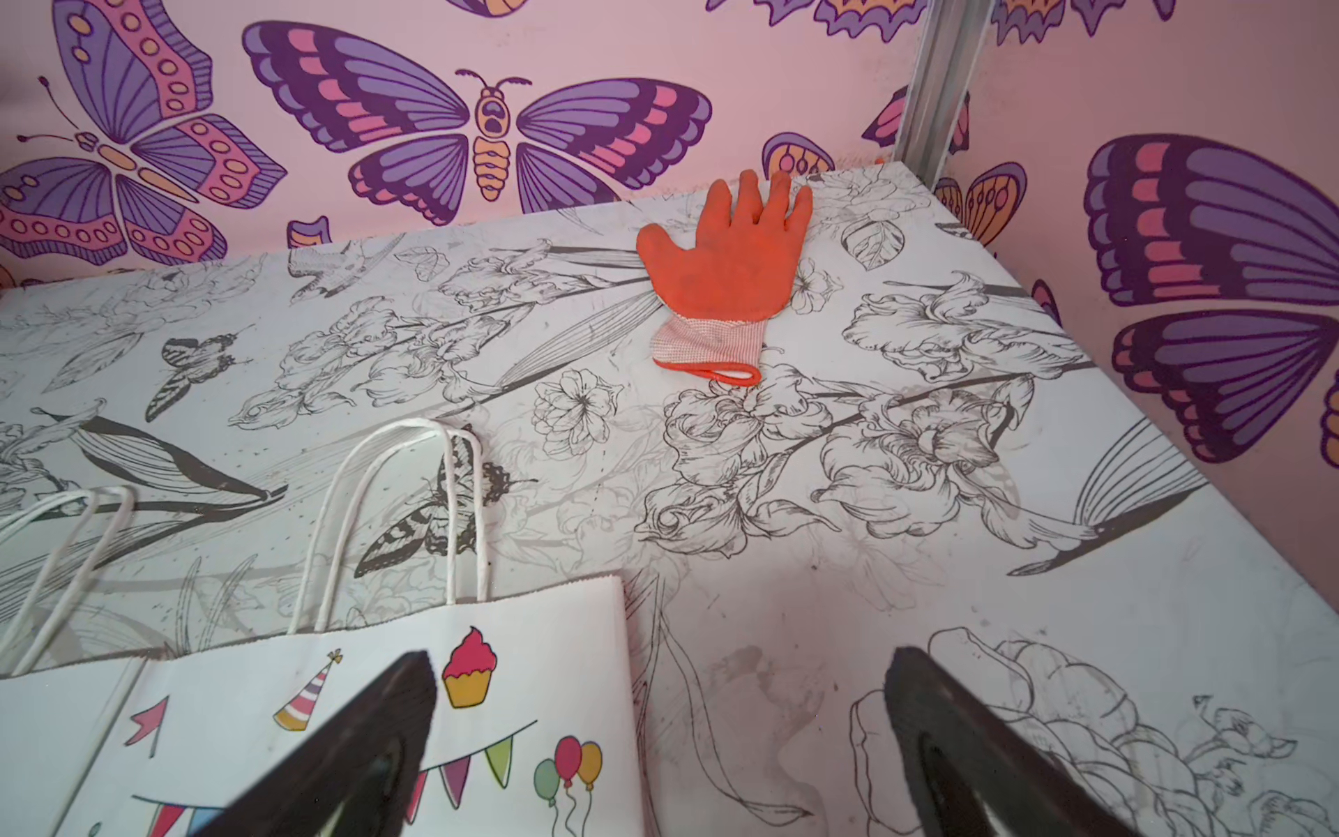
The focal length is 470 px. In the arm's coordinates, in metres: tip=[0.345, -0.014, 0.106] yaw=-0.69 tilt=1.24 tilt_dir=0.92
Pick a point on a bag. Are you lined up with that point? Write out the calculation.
Bag: pixel (532, 716)
Spot straight below the gripper: (689, 774)
Error right in the image ~ -0.059 m
Error up in the image ~ 0.017 m
Image right, in the arm's axes = (cos(yaw), sin(yaw)) = (cos(-0.69), sin(-0.69)) = (0.771, -0.637)
Image up, in the arm's axes = (-sin(yaw), cos(yaw)) = (0.637, 0.771)
Move = error right * image right + error up * image up = -0.059 * (0.771, -0.637) + 0.017 * (0.637, 0.771) = (-0.035, 0.051) m
Goal = tip + move = (0.345, -0.014) + (-0.035, 0.051) = (0.310, 0.037) m
Length of the move = sqrt((-0.035)**2 + 0.051**2) = 0.062 m
Lined up (within 0.02 m)? 0.062 >= 0.02, so no
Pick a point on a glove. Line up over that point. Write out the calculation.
Glove: pixel (722, 283)
Spot straight below the gripper: (689, 774)
Error right in the image ~ 0.034 m
Error up in the image ~ 0.257 m
Image right, in the arm's axes = (cos(yaw), sin(yaw)) = (cos(-0.69), sin(-0.69)) = (0.771, -0.637)
Image up, in the arm's axes = (-sin(yaw), cos(yaw)) = (0.637, 0.771)
Move = error right * image right + error up * image up = 0.034 * (0.771, -0.637) + 0.257 * (0.637, 0.771) = (0.190, 0.176) m
Goal = tip + move = (0.345, -0.014) + (0.190, 0.176) = (0.535, 0.162) m
Length of the move = sqrt(0.190**2 + 0.176**2) = 0.259 m
Lined up already (within 0.02 m)? 0.259 >= 0.02, so no
